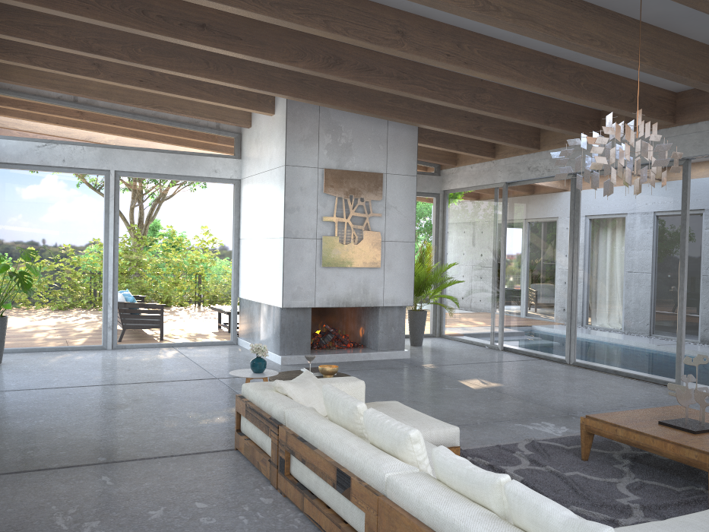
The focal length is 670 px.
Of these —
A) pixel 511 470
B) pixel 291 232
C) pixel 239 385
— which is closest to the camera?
pixel 511 470

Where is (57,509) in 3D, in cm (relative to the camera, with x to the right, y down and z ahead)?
(-171, 140, 387)

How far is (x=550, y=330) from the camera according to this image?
10.1 metres

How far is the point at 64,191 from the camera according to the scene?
9.81 metres

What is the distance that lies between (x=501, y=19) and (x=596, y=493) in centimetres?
362

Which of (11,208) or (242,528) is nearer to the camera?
(242,528)

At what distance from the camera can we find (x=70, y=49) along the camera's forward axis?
287 inches

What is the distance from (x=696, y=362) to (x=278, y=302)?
561cm

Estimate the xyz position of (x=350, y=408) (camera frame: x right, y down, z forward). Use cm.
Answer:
(-2, 81, 383)

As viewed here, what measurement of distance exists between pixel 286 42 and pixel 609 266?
5166 mm

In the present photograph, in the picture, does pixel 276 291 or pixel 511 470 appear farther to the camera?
pixel 276 291

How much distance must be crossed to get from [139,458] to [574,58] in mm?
5801

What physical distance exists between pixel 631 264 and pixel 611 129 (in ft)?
16.8

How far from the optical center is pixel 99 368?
27.8 feet

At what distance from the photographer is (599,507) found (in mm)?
4084

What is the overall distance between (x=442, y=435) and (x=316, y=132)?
215 inches

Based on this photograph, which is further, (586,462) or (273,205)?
(273,205)

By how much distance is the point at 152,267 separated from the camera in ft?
34.1

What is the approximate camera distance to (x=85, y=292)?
32.7ft

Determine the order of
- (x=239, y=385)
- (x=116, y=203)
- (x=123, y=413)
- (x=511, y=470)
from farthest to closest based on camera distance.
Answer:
(x=116, y=203)
(x=239, y=385)
(x=123, y=413)
(x=511, y=470)

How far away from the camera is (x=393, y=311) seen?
994cm

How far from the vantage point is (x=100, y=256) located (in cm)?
1005

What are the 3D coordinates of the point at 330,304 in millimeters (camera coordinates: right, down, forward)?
(-338, 533, 9354)
